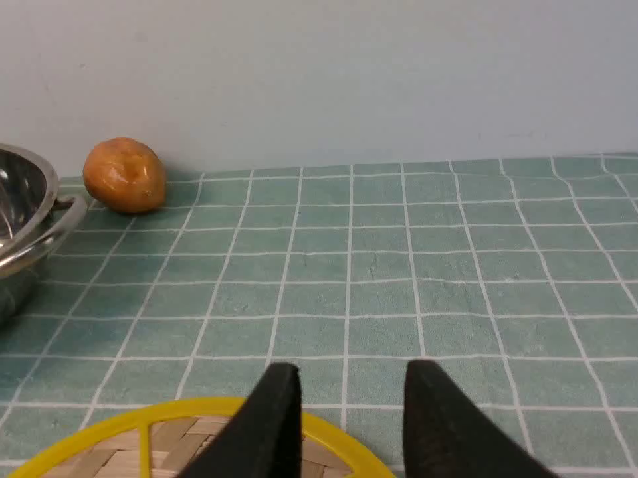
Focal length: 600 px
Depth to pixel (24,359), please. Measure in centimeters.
It's 38.2 cm away.
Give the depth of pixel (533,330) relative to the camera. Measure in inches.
Close to 14.3 in.
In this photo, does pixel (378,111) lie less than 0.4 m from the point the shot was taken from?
no
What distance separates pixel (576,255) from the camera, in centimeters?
I'd estimate 42.8 cm.
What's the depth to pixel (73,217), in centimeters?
That's 41.1 cm.
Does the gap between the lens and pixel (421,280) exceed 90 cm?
no
